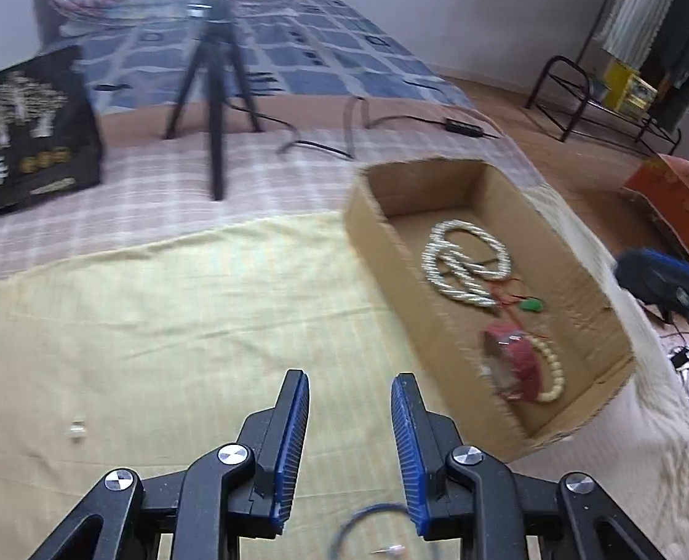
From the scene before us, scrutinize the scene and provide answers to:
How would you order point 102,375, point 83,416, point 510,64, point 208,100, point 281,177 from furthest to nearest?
point 510,64, point 281,177, point 208,100, point 102,375, point 83,416

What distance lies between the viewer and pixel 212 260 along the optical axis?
30.0cm

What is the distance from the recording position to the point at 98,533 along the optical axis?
0.170 feet

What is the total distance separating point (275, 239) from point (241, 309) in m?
0.077

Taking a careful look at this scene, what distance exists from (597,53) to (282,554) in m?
2.429

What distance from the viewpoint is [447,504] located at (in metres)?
0.065

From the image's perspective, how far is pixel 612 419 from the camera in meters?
0.278

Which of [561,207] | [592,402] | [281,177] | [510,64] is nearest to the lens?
[592,402]

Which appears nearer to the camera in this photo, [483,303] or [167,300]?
[167,300]

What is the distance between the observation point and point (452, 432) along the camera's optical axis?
8.8 cm

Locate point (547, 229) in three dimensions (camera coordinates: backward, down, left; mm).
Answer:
(-331, -50, -199)

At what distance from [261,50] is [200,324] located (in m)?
0.673

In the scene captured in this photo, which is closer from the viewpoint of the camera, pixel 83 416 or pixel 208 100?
pixel 83 416

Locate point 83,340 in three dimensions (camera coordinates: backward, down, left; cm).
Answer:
(-23.2, 4.4, 19.4)

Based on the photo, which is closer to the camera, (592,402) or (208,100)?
(592,402)

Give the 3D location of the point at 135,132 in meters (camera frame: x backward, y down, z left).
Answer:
(-0.399, -0.187, 0.263)

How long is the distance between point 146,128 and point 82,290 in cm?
25.5

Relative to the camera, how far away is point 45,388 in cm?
20.0

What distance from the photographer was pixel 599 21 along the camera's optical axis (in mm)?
1185

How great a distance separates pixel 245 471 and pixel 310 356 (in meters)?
0.194

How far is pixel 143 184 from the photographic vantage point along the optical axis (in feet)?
1.127

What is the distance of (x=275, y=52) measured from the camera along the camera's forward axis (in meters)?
0.683

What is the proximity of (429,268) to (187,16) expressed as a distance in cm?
98.1
